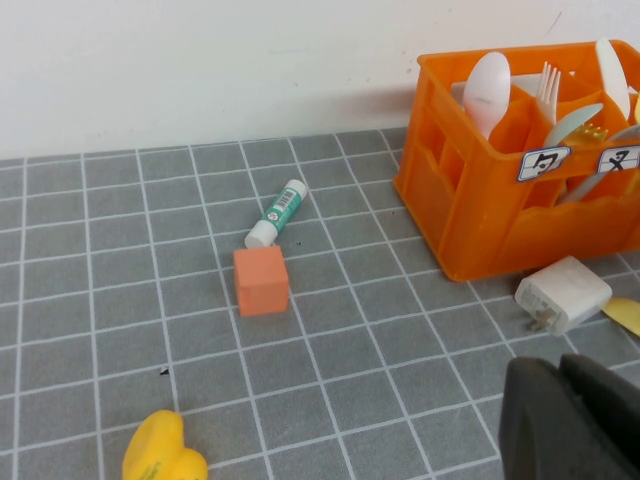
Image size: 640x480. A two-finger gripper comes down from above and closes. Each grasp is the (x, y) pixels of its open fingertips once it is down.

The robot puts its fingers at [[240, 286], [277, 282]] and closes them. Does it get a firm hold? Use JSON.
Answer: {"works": false, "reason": "too_narrow"}

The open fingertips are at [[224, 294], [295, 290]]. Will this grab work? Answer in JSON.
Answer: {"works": true}

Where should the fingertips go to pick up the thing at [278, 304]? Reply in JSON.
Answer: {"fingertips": [[222, 294], [297, 285]]}

